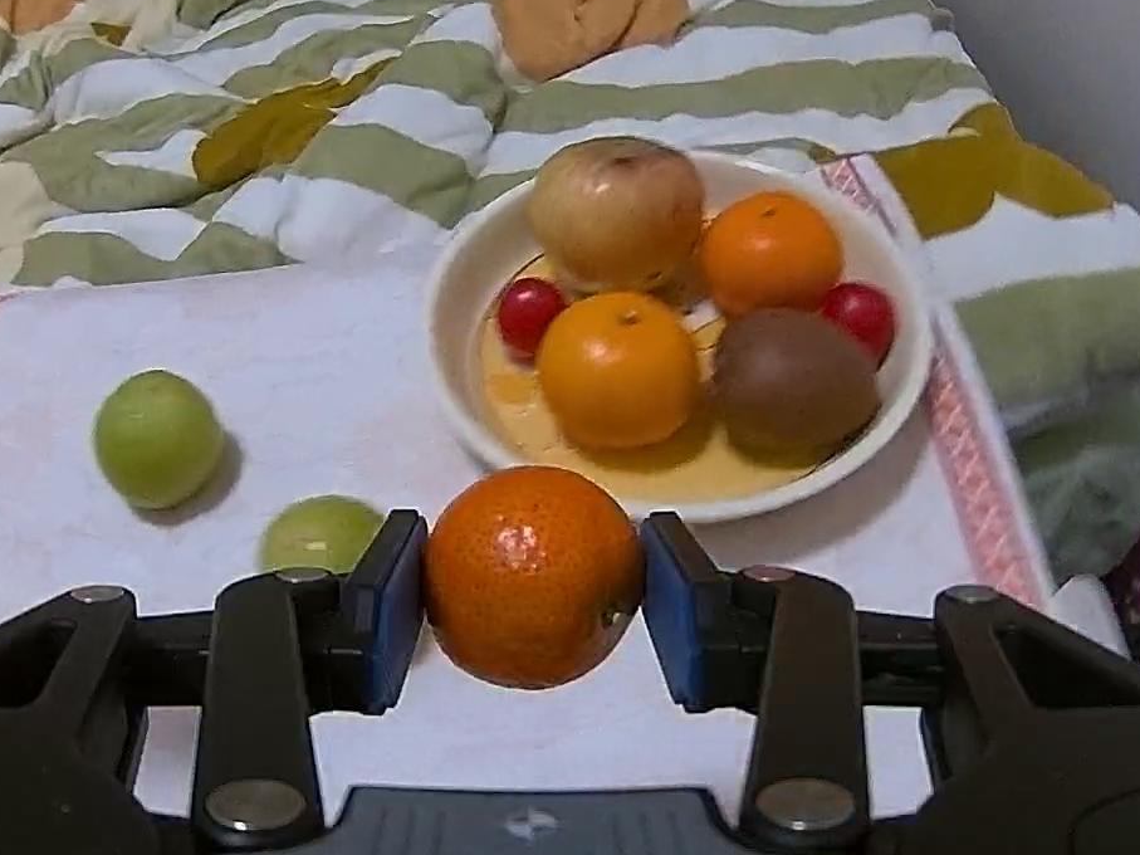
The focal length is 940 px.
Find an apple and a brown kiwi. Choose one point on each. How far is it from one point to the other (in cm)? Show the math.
Apple: pixel (615, 209), depth ≈ 36.5 cm
Brown kiwi: pixel (797, 385), depth ≈ 32.0 cm
Gap in the image plane ≈ 8.9 cm
Depth gap = 36.5 - 32.0 = 4.5 cm
Straight-line distance = √(gap in the image plane² + depth gap²) = √(8.9² + 4.5²) = 10.0 cm
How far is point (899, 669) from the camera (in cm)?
8.9
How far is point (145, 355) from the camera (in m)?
0.418
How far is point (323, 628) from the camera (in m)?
0.098
